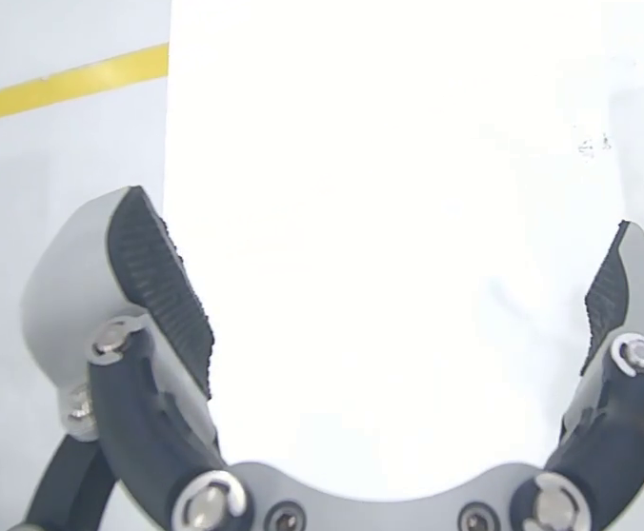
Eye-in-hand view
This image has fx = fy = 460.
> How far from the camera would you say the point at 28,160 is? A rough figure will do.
147 centimeters.
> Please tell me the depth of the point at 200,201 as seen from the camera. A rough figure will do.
47 centimeters.
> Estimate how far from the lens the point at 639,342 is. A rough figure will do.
8 centimeters.
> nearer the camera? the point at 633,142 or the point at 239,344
The point at 633,142.
